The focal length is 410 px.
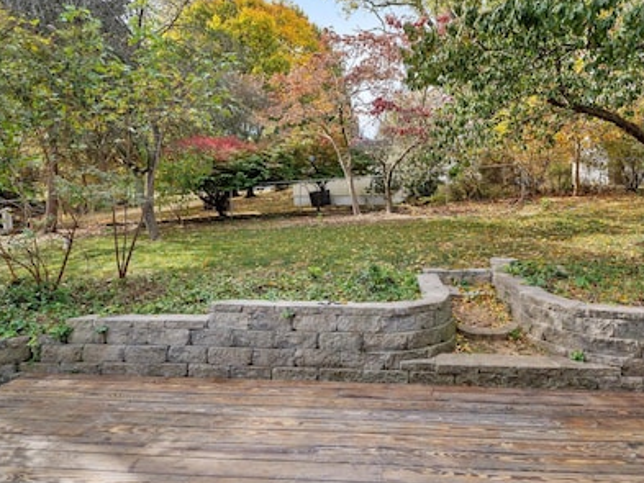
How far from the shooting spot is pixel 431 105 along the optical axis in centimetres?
886

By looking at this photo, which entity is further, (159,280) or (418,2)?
(418,2)

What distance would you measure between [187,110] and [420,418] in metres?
3.68

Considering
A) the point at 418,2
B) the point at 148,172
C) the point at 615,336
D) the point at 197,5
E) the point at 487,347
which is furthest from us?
the point at 418,2

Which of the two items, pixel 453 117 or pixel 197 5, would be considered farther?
pixel 197 5

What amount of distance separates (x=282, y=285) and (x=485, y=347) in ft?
6.59

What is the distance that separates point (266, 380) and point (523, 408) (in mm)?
1820

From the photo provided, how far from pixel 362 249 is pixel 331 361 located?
3050 mm

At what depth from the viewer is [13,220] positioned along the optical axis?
16.7 ft

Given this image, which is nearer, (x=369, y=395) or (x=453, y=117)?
(x=369, y=395)

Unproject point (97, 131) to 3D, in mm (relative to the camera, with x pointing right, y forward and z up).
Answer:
(-2064, 4351, 1066)

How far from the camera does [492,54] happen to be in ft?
11.3

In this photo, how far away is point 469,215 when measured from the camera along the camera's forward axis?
899 centimetres

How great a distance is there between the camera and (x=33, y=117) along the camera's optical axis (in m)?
3.83

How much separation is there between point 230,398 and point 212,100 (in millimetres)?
2899

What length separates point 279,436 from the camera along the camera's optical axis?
2428 millimetres

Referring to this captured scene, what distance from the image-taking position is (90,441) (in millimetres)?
2588

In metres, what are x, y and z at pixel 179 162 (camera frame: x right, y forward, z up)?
(-2.60, 8.46, 1.54)

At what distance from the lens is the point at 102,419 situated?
2828 mm

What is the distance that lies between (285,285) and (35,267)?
220 cm

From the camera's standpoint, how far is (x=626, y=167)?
37.4 feet

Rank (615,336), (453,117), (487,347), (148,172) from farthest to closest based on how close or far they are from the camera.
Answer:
1. (148,172)
2. (453,117)
3. (487,347)
4. (615,336)

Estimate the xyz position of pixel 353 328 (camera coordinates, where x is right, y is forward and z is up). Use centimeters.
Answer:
(26, 303, -63)
